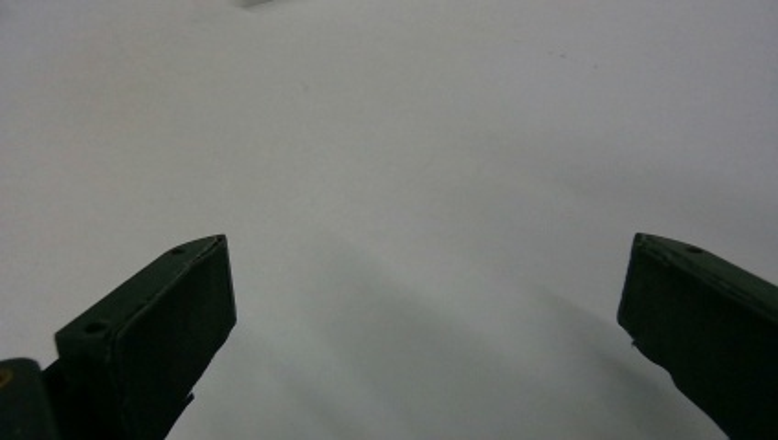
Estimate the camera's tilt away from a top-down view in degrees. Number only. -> 34
